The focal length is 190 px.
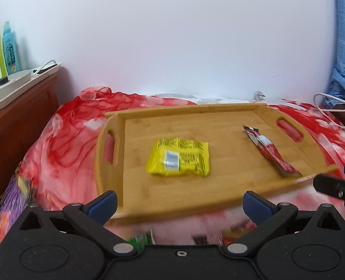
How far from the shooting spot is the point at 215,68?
0.562 m

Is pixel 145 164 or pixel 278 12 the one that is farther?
pixel 278 12

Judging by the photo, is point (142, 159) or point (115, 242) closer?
point (115, 242)

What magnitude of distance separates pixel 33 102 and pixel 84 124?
6.30 inches

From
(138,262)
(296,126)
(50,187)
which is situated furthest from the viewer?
(296,126)

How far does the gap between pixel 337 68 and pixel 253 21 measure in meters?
0.353

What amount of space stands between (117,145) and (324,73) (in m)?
0.751

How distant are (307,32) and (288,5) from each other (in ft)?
0.379

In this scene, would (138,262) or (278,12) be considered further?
(278,12)

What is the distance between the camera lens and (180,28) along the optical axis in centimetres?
49.5

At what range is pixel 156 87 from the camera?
0.598m

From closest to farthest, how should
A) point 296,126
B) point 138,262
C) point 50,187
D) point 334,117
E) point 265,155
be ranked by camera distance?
point 138,262 < point 50,187 < point 265,155 < point 296,126 < point 334,117

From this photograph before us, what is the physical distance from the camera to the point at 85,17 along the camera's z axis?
0.456 meters

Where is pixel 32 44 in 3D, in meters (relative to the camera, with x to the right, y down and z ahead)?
(-0.480, -0.328, 0.476)

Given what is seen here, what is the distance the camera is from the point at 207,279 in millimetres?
45

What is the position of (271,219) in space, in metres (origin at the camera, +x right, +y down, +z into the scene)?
(0.045, 0.036, 0.075)

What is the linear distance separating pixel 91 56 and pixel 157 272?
619 mm

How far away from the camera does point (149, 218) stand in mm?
199

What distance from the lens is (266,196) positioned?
0.721ft

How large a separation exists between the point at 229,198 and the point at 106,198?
0.142m

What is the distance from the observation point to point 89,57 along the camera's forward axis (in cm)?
53.0

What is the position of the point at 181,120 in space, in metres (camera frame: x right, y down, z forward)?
(0.018, -0.040, 0.393)

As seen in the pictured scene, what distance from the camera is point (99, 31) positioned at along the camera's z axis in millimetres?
486
